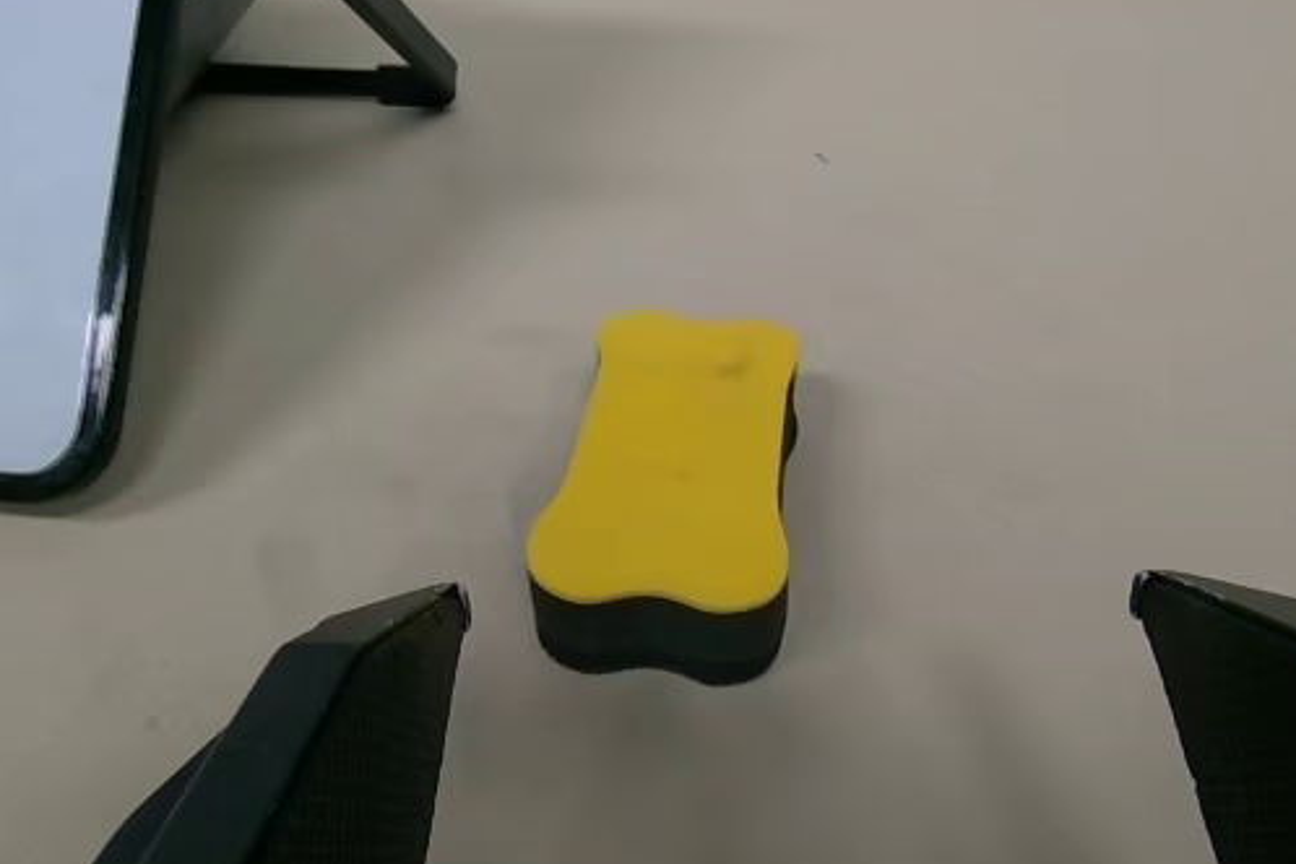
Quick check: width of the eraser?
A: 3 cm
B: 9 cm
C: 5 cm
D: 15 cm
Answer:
A
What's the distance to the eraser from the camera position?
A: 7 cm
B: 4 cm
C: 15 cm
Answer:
C
